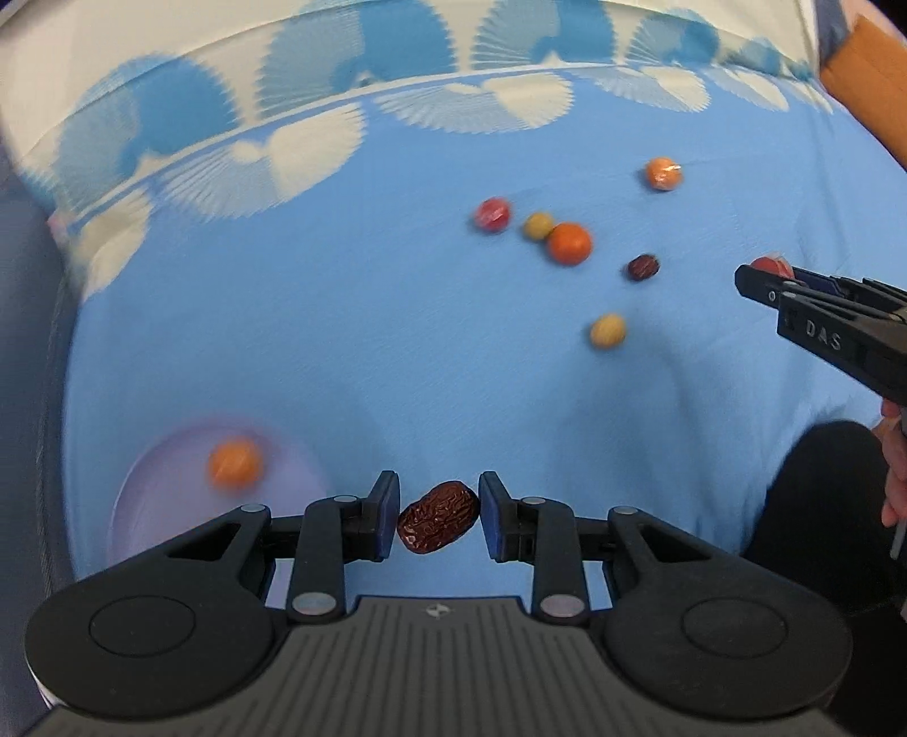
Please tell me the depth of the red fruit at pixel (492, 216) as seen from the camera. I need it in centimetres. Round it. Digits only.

35

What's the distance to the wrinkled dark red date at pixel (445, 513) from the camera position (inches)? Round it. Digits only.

5

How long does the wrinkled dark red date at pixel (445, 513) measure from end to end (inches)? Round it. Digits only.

1

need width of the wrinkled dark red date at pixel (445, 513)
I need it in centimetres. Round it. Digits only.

2

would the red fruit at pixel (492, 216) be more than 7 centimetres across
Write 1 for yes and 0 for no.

0

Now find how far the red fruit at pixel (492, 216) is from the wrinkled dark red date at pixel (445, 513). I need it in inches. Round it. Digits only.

11

